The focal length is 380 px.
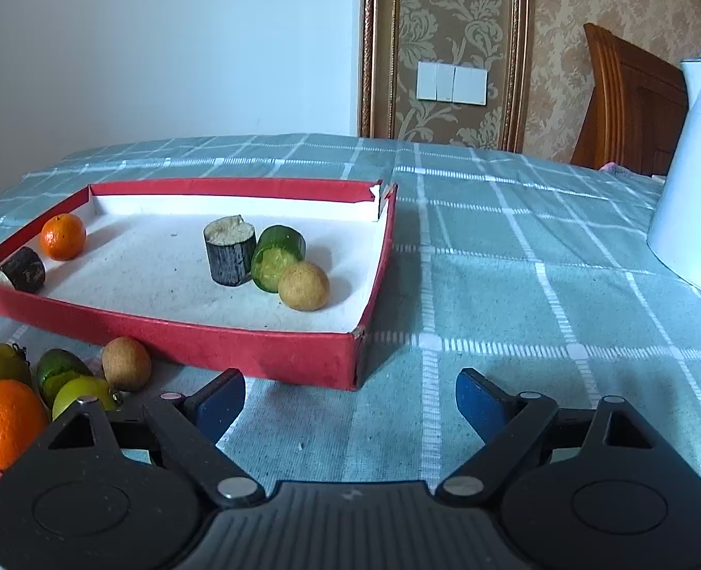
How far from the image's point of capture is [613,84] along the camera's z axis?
74.2cm

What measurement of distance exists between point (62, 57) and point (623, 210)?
1.24 m

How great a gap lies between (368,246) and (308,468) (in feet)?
0.59

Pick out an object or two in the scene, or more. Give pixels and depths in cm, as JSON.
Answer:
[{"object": "red tray", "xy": [175, 341], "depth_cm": 16.7}]

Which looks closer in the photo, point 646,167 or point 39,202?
point 39,202

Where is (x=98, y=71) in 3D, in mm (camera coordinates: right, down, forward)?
(-640, -539, 705)

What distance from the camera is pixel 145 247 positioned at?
0.926ft

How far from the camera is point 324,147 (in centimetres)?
54.9

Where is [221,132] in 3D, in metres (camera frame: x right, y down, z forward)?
(-0.317, -0.374, 0.855)

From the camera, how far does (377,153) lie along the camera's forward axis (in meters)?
0.52

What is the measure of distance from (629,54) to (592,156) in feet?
1.20

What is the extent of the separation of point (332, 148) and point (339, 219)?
266 millimetres

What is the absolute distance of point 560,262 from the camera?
28.2cm

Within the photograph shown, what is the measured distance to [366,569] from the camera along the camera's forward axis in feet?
0.13

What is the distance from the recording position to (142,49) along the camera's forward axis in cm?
70.3

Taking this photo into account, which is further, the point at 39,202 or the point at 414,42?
the point at 414,42

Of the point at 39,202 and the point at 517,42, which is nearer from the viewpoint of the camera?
the point at 39,202

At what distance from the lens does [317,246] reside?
0.940 ft
